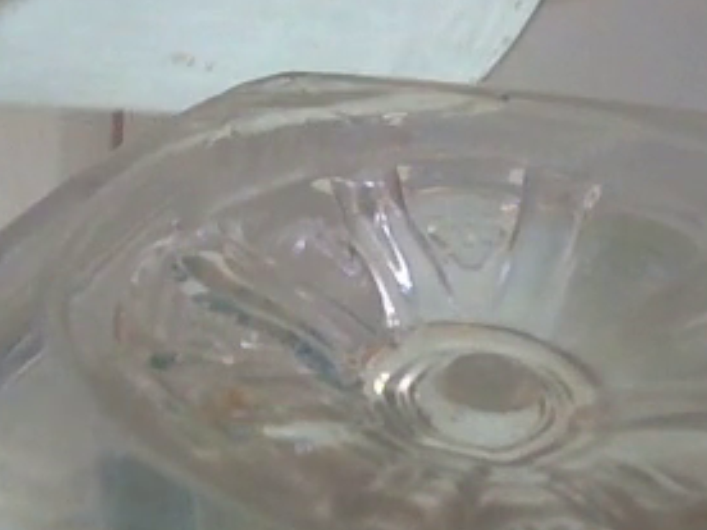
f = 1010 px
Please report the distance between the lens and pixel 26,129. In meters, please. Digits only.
0.734
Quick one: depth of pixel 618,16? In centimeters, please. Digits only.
33.4
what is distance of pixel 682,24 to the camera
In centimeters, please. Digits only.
31.1
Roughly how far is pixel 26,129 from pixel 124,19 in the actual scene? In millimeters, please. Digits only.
470
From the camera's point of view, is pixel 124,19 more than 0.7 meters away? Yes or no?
no
